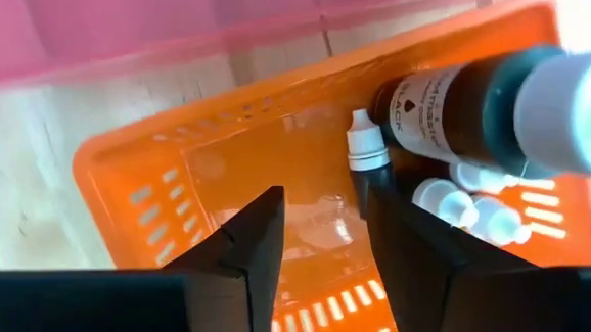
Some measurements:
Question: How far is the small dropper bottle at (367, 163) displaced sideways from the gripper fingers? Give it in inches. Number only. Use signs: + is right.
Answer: +0.7

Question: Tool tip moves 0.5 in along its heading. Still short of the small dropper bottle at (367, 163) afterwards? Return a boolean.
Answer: true

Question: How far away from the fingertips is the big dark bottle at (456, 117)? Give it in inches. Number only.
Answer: 1.8

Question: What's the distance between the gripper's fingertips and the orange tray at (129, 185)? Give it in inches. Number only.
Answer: 2.5

